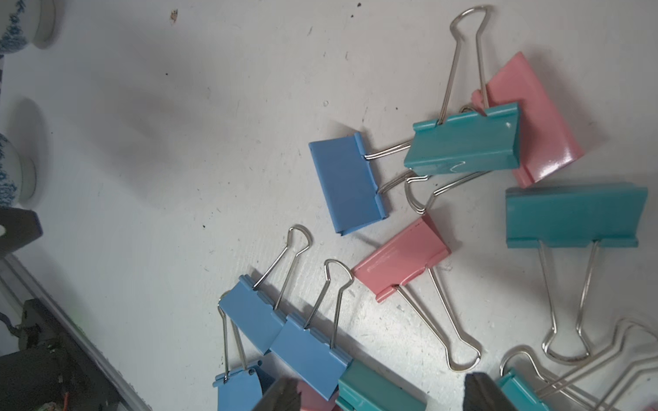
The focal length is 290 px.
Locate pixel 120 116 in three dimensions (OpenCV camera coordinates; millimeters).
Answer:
(-189, -75, 290)

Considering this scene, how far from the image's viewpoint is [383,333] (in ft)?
0.547

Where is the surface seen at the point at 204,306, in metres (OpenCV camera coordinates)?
(-0.097, 0.075, 0.239)

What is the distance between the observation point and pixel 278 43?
201 millimetres

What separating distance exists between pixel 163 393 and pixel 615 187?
1.139 feet

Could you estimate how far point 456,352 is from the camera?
0.147 metres

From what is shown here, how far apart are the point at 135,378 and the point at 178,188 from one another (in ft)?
0.580

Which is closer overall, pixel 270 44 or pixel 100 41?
pixel 270 44

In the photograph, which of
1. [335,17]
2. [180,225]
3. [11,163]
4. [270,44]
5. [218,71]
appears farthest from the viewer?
[11,163]

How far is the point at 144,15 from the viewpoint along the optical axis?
0.271 metres

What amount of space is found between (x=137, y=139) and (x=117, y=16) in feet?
0.351

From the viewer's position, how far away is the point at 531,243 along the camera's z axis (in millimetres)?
122

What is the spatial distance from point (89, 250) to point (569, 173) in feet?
1.332

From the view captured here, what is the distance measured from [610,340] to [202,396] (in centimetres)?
27.4

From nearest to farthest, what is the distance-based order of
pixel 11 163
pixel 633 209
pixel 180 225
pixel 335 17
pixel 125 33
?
pixel 633 209 → pixel 335 17 → pixel 180 225 → pixel 125 33 → pixel 11 163

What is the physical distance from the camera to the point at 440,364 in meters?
0.151

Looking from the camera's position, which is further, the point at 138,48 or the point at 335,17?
the point at 138,48

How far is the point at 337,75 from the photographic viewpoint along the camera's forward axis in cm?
18.0

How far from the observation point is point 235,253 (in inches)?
8.73

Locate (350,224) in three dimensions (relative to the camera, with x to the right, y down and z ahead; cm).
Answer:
(1.3, 1.0, 16.2)

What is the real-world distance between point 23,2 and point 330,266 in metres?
0.373

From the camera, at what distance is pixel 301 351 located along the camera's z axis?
182 millimetres

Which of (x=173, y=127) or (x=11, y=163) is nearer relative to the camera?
(x=173, y=127)
